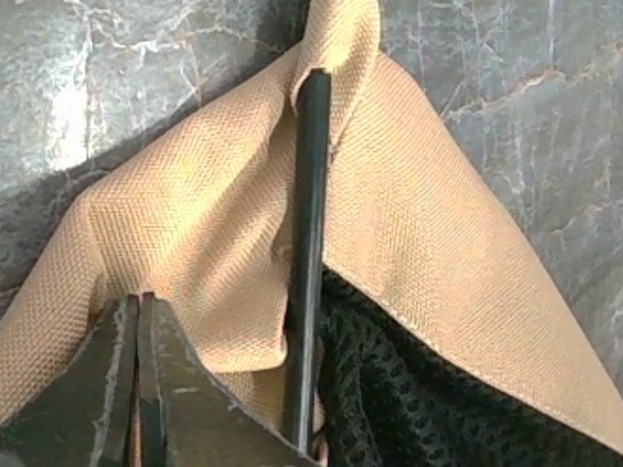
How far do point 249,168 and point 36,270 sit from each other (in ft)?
0.16

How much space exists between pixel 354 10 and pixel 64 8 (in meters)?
0.06

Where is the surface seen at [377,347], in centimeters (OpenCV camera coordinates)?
(1.2, 2.2, 16.7)

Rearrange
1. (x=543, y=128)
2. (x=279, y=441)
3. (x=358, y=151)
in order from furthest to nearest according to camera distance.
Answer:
(x=543, y=128) > (x=358, y=151) > (x=279, y=441)

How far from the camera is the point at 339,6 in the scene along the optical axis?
161mm

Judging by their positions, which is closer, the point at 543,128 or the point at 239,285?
the point at 239,285

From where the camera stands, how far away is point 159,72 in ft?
0.47

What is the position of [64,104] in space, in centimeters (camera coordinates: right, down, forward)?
(-4.1, -2.1, 13.0)

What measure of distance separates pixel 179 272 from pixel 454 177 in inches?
3.02

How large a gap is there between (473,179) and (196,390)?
122 millimetres

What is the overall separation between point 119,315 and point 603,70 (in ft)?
0.69

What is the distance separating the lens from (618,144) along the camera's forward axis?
311 mm

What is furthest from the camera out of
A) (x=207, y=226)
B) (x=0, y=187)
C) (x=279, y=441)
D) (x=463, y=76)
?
(x=463, y=76)

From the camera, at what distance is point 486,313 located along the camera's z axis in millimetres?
206

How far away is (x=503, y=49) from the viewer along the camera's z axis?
234 millimetres

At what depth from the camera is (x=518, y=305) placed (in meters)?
0.21

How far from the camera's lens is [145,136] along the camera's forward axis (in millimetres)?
145

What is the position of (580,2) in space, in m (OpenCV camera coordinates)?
(0.078, -0.069, 0.262)

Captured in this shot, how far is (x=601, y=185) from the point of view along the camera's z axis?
310mm

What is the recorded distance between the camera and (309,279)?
16.4 centimetres

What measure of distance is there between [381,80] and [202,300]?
6.2 cm

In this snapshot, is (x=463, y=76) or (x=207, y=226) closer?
(x=207, y=226)

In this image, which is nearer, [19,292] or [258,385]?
[19,292]
